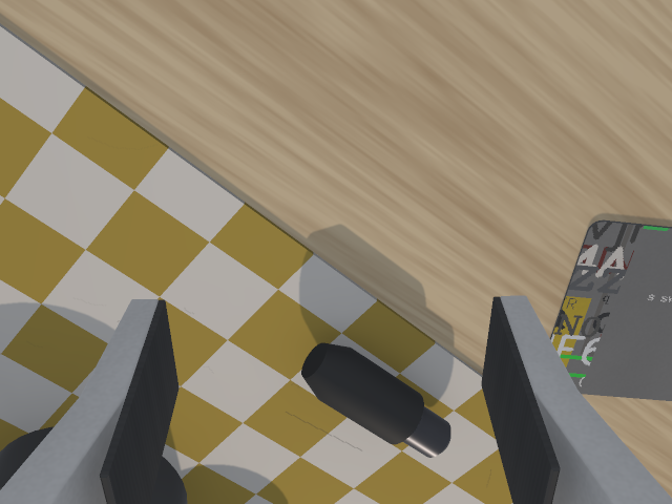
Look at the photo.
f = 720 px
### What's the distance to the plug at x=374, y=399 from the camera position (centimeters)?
Approximately 18.0 cm.

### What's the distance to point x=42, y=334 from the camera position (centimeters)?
Approximately 18.6 cm.

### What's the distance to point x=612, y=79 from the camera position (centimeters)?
Approximately 15.3 cm.

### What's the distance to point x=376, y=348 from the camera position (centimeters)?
Approximately 18.9 cm.

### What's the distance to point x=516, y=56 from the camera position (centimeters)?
Approximately 15.0 cm.

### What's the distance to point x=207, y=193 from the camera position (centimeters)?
Approximately 16.5 cm.

